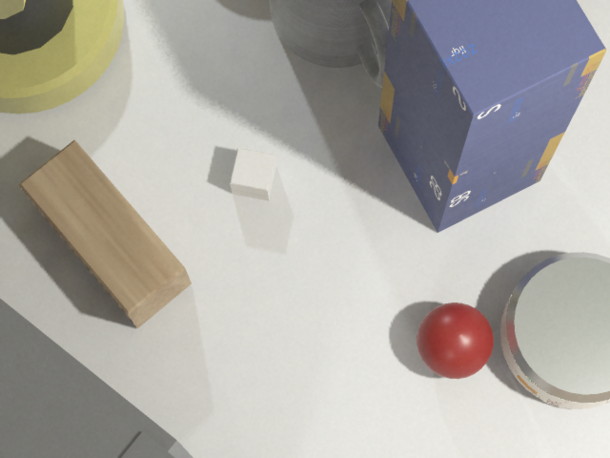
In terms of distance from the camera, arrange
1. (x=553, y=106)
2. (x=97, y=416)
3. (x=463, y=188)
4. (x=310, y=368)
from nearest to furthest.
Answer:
(x=97, y=416)
(x=553, y=106)
(x=463, y=188)
(x=310, y=368)

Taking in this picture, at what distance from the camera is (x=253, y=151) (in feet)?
2.69

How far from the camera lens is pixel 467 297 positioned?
819mm

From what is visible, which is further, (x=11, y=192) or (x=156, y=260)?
(x=11, y=192)

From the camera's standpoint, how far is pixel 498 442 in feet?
2.62

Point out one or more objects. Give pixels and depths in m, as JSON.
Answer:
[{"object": "mug", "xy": [335, 31], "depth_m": 0.803}, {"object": "block", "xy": [253, 174], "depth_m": 0.817}]

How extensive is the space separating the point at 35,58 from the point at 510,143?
28.9 cm

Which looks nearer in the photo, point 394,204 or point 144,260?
point 144,260

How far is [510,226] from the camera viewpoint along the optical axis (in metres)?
0.83

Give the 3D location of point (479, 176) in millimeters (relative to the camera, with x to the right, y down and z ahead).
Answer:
(93, -28, 747)

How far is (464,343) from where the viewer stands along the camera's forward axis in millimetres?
769

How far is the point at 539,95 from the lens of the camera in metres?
0.65

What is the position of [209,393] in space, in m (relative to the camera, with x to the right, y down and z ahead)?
(-0.055, 0.094, 0.807)

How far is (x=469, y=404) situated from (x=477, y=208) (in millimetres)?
113

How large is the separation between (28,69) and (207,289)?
165mm

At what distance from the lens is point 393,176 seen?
2.750 ft

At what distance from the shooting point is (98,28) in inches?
32.58

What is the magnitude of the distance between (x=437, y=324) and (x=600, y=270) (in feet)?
0.32
